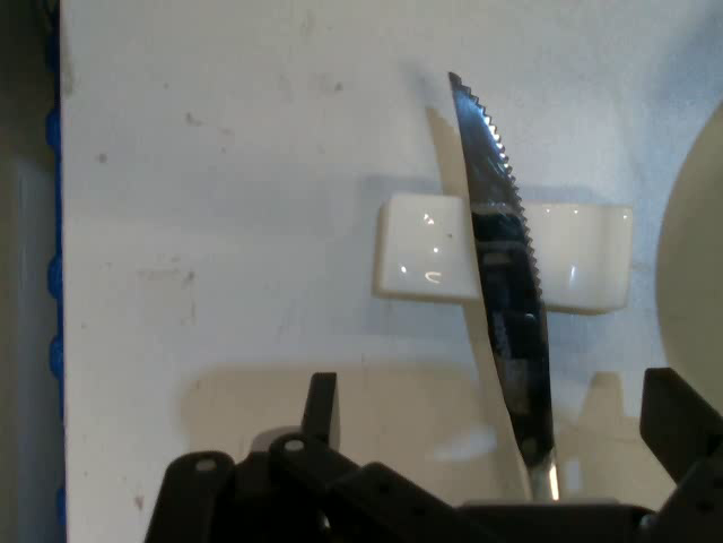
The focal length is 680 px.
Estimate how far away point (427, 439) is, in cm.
21.9
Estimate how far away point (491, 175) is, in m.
0.203
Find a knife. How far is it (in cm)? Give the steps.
Pixel: (503, 243)
Edges: (482, 289), (538, 281)
Size in the image = sqrt((538 - 482)^2 + (289 - 281)^2) = 57 px
Physical size ≈ 1.6 cm
Distance from the camera = focal length * physical size / size in the image = 680 * 1.6 / 57 = 19.1 cm
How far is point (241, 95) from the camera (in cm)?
22.8
